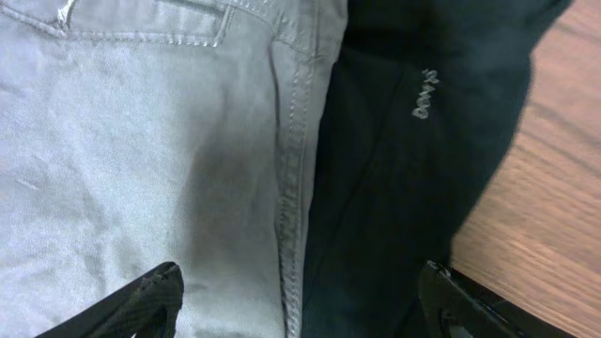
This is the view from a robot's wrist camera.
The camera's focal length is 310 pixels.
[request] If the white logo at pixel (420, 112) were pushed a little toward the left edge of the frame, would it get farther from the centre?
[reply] No.
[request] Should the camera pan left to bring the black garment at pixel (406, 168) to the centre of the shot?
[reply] No.
